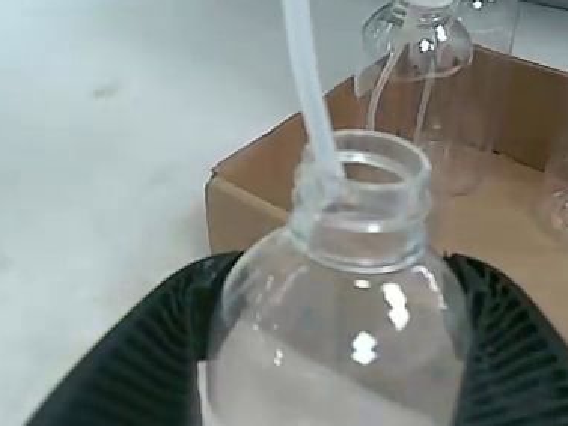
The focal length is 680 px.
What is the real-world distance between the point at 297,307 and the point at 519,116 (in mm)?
264

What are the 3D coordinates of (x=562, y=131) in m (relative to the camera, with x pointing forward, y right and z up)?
(0.299, 0.127, 0.037)

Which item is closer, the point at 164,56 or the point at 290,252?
the point at 290,252

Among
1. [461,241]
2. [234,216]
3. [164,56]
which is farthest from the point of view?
[164,56]

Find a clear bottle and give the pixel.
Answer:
(335, 359)

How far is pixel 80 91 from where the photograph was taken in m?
0.42

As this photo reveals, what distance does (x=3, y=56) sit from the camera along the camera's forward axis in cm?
44.6

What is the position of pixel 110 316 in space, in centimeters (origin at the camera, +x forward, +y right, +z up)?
(29.3, -7.1, -4.3)

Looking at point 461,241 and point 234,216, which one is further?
point 461,241

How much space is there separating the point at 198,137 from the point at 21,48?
0.501 ft

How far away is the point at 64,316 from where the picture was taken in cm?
29.5

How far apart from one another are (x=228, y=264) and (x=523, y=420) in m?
0.06

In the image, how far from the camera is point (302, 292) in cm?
11.7

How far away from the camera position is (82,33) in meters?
0.47

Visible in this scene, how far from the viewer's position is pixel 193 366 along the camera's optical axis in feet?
0.35

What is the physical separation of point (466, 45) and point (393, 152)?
181 millimetres

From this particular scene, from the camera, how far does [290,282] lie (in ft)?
0.39

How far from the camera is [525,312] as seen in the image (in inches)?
4.37
